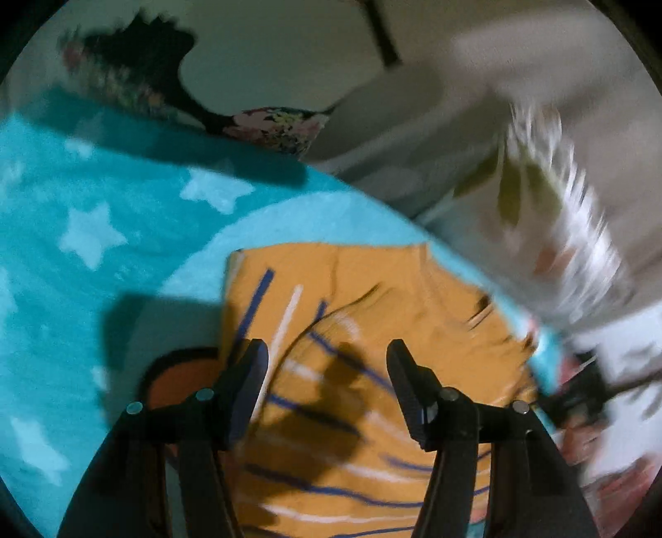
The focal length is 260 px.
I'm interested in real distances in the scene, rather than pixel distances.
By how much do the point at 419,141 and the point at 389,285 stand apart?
12.0cm

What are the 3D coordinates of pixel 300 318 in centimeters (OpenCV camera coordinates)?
(-1.7, 2.5, 15.7)

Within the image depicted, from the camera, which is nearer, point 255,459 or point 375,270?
point 255,459

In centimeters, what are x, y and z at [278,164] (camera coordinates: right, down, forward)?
(-4.2, -9.5, 19.6)

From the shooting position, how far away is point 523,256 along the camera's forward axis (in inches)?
7.29

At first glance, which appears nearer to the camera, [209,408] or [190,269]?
[209,408]

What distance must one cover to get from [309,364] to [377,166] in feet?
0.592

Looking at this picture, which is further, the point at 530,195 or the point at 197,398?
the point at 530,195

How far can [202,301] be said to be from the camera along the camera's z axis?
0.455ft

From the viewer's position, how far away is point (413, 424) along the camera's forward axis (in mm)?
76

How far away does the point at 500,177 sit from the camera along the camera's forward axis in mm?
142

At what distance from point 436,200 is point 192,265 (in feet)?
0.660

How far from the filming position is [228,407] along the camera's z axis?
0.237 feet

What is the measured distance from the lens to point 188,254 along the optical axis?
142 millimetres

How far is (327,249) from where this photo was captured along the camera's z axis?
0.180 m

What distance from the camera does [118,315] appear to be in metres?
0.110

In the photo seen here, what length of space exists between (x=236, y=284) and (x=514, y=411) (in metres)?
0.151

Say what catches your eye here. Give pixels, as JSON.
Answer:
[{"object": "teal blanket", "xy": [104, 215]}]
